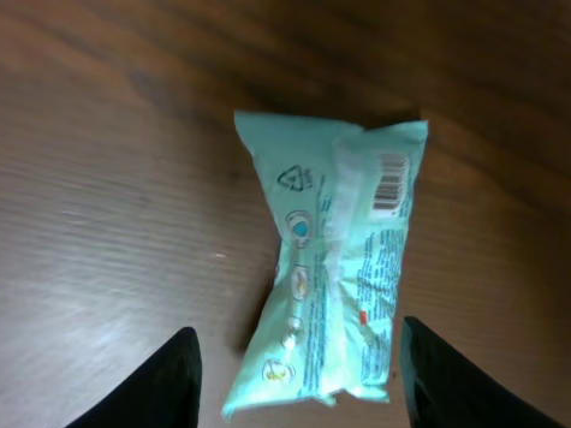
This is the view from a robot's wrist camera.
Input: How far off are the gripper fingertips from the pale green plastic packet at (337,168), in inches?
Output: 2.8 in
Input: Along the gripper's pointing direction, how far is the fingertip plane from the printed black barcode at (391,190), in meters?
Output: 0.066 m
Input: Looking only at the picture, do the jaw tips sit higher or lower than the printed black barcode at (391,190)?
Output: lower
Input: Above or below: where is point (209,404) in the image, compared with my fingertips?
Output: below
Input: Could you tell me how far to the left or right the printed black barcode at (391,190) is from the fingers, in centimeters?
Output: right 3.8 cm
